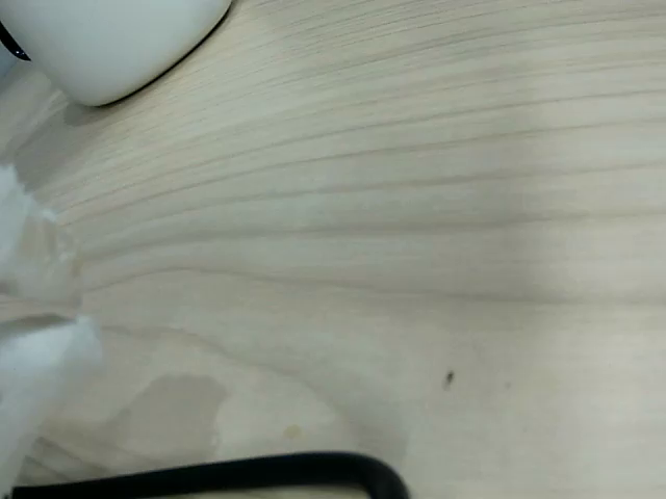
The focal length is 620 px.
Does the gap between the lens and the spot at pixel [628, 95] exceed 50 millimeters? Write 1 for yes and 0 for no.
1
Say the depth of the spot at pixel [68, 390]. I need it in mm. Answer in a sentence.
I'd say 107 millimeters.
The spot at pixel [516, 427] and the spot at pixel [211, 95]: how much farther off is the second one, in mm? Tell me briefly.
Estimated 91 millimeters.
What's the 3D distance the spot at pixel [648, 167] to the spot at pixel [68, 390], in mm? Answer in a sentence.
My estimate is 110 millimeters.
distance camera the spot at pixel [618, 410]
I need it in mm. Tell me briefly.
Approximately 61 millimeters.
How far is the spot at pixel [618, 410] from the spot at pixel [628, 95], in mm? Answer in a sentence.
It comes to 54 millimeters.
